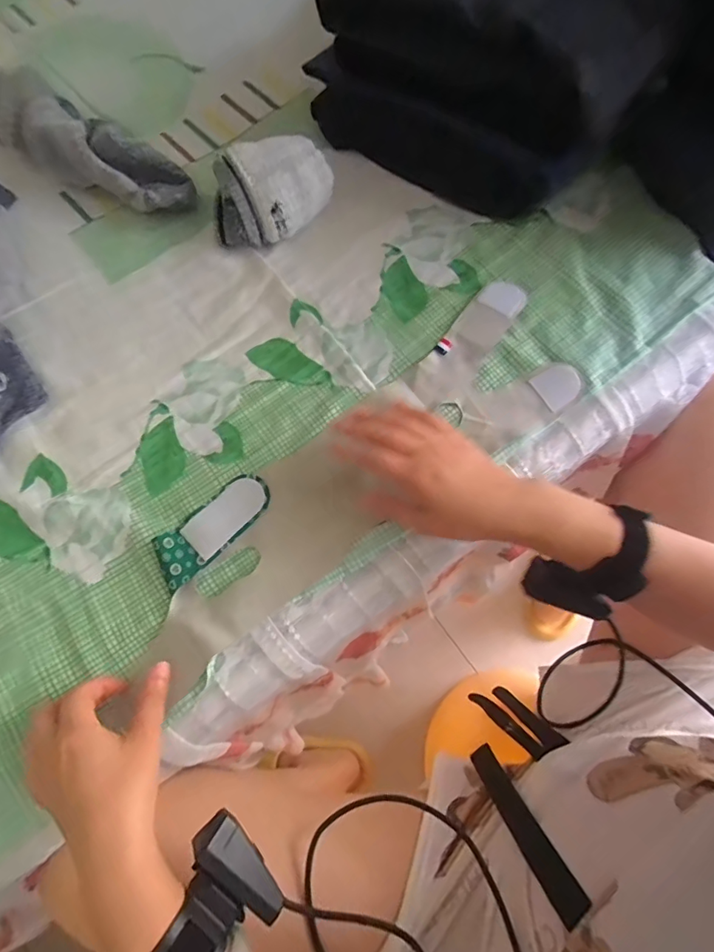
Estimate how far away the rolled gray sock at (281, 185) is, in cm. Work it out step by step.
Edges: (216, 192), (332, 191)
True size ≈ 12.4 cm
Size in the image = √((332 − 216)² + (192 − 191)²) = 116 px
Focal length ≈ 480 px
Depth = focal length × true size ÷ size in the image = 480 × 12.4 ÷ 116 = 51.3 cm
